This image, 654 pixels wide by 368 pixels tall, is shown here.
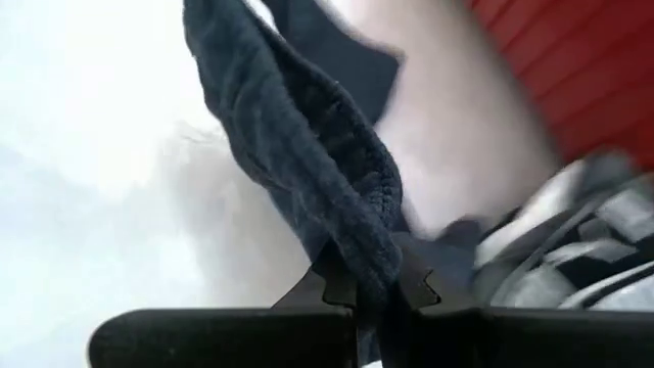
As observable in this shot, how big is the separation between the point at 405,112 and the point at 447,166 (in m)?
0.072

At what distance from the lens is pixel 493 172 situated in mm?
348

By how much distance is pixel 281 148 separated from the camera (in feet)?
0.313

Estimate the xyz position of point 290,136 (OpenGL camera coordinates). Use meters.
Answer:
(-0.011, 0.014, -0.093)

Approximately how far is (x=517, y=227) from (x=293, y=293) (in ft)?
0.762

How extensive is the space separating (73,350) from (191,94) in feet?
0.766

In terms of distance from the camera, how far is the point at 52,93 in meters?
0.301

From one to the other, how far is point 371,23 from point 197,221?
0.993ft

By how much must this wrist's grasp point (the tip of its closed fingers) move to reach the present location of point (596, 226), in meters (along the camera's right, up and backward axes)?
(0.159, -0.008, -0.098)

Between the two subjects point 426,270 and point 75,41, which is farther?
point 75,41

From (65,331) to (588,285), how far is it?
1.140 feet

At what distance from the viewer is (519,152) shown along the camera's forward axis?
361 mm

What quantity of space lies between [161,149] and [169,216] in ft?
0.213

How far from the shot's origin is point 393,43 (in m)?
0.391

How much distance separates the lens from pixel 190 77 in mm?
332

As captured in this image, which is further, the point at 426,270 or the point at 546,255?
the point at 546,255

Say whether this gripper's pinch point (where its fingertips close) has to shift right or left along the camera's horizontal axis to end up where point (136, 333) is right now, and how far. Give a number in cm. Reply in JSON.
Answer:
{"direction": "left", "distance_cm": 3.1}

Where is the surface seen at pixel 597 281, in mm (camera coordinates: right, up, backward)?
(149, -54, -181)

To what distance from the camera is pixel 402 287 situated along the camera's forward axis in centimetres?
6.7

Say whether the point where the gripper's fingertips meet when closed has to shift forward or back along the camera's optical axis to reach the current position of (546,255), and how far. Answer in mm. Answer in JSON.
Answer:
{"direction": "forward", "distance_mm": 103}

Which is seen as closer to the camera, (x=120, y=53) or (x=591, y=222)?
(x=591, y=222)

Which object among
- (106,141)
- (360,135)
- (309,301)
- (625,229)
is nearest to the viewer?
(309,301)

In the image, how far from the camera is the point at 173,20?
349 millimetres

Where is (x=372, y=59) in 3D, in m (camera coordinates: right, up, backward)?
(0.044, 0.132, -0.346)

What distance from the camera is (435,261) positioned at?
252mm

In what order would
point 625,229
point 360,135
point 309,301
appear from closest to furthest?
point 309,301 → point 360,135 → point 625,229

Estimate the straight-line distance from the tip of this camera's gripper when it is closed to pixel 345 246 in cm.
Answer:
2.7
